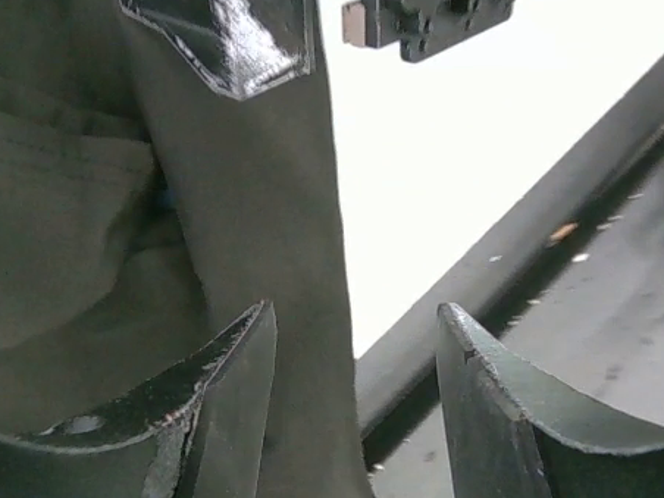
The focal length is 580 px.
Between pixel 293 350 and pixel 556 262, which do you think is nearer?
pixel 293 350

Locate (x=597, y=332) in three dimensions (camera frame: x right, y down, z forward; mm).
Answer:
(128, 41, 271)

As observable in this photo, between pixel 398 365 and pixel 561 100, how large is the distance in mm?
143

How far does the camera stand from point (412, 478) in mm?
249

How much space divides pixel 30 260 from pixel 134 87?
2.50 inches

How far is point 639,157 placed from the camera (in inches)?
11.59

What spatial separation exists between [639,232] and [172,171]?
8.75 inches

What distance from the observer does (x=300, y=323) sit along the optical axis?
0.199m

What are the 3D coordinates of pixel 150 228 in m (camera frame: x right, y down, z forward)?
(-0.062, -0.007, 0.199)

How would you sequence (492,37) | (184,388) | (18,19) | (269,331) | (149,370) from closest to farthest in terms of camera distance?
1. (184,388)
2. (269,331)
3. (18,19)
4. (149,370)
5. (492,37)

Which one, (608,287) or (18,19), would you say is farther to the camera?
(608,287)

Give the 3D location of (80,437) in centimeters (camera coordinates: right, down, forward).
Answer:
(-2.9, 2.2, 6.7)

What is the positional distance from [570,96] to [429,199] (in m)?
0.088

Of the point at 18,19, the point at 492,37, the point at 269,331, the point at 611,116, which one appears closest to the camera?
the point at 269,331

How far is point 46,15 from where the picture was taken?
0.182 metres

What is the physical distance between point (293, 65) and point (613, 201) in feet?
0.703

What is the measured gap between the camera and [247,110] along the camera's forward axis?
0.593 feet

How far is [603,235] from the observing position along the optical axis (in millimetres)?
270

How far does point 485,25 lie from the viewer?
0.138 m

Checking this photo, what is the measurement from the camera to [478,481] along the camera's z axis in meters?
0.099

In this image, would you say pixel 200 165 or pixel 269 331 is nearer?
pixel 269 331

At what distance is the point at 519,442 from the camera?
0.238ft

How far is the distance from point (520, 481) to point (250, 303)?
135 millimetres
